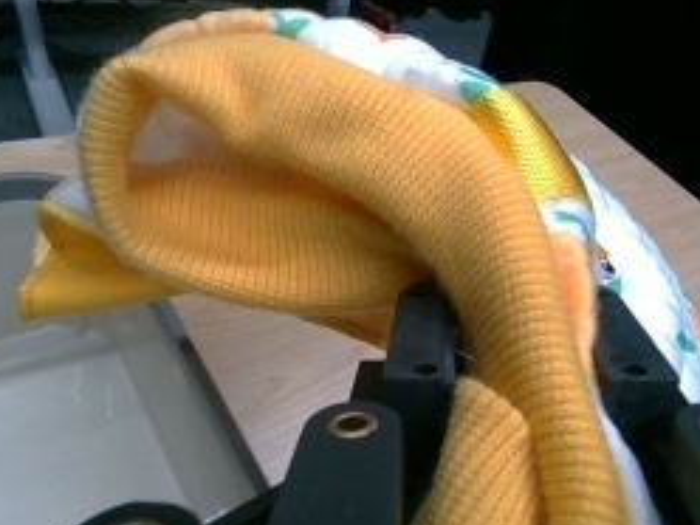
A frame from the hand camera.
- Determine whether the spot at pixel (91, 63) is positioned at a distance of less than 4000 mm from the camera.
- yes
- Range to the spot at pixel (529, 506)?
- 66 mm
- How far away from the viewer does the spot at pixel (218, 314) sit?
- 347 mm
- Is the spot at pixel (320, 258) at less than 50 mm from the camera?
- no
